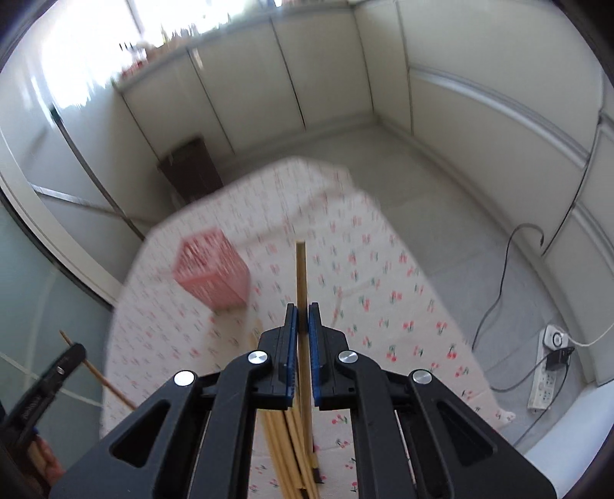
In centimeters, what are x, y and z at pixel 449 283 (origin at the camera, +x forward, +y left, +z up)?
(53.7, -38.8, -8.0)

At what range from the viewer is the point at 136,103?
0.783 metres

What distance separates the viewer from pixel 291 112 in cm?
106.3

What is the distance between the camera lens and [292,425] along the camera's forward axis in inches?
8.70

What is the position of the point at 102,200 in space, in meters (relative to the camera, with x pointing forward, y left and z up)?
(0.596, 0.707, 0.187)

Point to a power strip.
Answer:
(543,387)

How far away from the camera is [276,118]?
107.5 cm

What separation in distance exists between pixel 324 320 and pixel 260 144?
1129mm

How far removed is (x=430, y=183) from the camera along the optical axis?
0.782 m

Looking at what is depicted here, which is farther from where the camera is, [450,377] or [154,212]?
[154,212]

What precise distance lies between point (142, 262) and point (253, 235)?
1.105 feet

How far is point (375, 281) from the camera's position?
0.318 m

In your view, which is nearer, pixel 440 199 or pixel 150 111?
pixel 440 199

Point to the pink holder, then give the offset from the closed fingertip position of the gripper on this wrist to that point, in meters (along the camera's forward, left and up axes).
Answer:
[213,275], offset (0.157, 0.115, 0.009)

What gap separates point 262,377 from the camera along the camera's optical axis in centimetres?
7.0

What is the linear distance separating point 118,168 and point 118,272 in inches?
17.77

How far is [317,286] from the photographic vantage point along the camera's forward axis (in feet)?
1.114

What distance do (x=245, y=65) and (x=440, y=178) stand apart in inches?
39.24

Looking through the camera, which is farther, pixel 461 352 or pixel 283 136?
pixel 283 136
